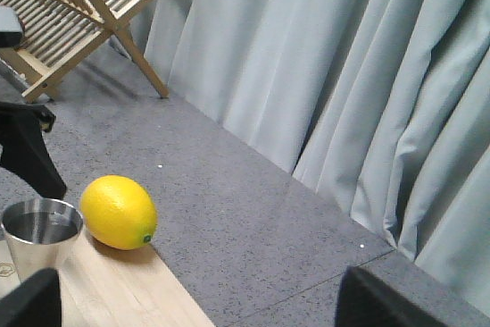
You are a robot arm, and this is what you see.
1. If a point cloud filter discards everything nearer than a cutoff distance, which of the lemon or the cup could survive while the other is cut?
the lemon
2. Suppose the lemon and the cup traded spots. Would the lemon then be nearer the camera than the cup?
yes
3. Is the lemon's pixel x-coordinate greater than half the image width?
no
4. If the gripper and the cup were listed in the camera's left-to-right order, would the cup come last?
no
